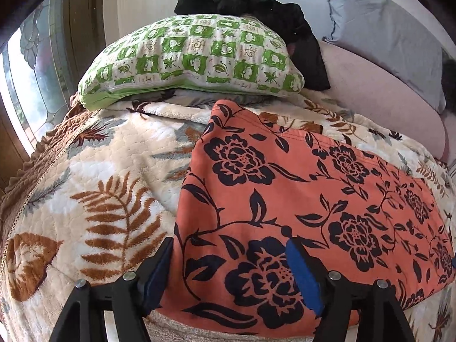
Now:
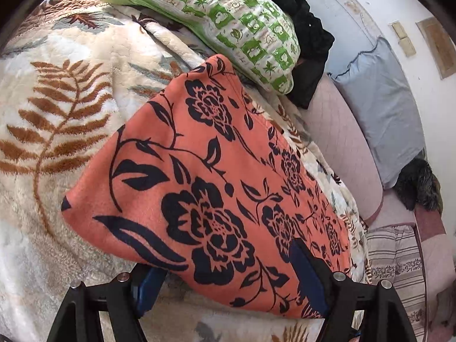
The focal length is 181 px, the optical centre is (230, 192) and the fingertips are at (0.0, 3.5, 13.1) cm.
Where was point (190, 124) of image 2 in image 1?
[226, 193]
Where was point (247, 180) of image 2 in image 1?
[302, 210]
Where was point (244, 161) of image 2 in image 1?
[292, 193]
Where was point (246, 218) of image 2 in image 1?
[312, 249]
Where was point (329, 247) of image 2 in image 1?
[416, 216]
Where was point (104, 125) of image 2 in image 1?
[159, 225]
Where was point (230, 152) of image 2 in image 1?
[274, 195]
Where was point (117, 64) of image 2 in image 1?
[142, 163]
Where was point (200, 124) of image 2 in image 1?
[235, 186]
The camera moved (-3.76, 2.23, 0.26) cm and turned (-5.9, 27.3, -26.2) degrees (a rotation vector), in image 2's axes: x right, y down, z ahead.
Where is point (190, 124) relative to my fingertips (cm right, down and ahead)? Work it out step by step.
Match in image 1: (226, 193)
Lens distortion: small
With the camera's turn undone = (226, 193) rotated by (5.9, -27.3, 26.2) degrees = (139, 150)
Shift in x = 139 - 190 = -51 px
Pixels from centre = 139 - 230 = -91 px
Depth = (focal length · move right - pixels from centre · move ahead) / shift = (181 · (-3.76) - (-91) · 0.26) / (-51) = (-680.56 - (-23.66)) / (-51) = -656.9 / (-51) = 12.9 cm
Right of the camera ≈ -3.1 cm
Down from the camera ≈ -5.2 cm
Offset = (right, down, depth) - fingertips = (-3.1, -5.2, 12.9) - (0.0, 3.5, 13.1) = (-3.1, -8.7, -0.2) cm
Between the fingers? no
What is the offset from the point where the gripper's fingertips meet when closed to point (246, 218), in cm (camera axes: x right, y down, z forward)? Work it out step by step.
Match in image 1: (312, 249)
Lens distortion: too large to triangulate
Depth by eye ≈ 15.0 cm
Right of the camera = (x - centre x) · depth / focal length = (246 - 230) · 15.0 / 181 = 1.3 cm
Down from the camera = (y - centre y) · depth / focal length = (218 - 192) · 15.0 / 181 = 2.2 cm
Offset = (right, down, depth) - fingertips = (1.3, 2.2, 15.0) - (0.0, 3.5, 13.1) = (1.3, -1.3, 1.9) cm
Between the fingers? no
